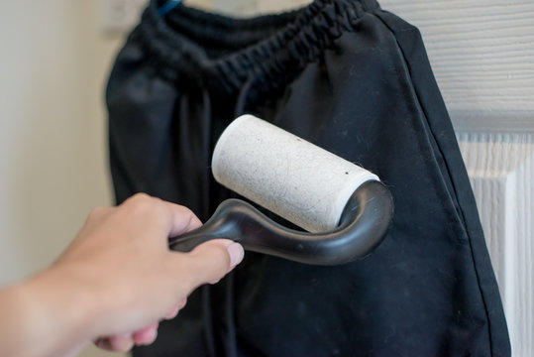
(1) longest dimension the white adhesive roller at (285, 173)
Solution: 9.8 cm
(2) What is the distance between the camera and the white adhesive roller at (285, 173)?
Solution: 55.5 cm
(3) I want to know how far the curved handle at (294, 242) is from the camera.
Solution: 51.1 cm
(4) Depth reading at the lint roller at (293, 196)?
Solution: 55.1 cm
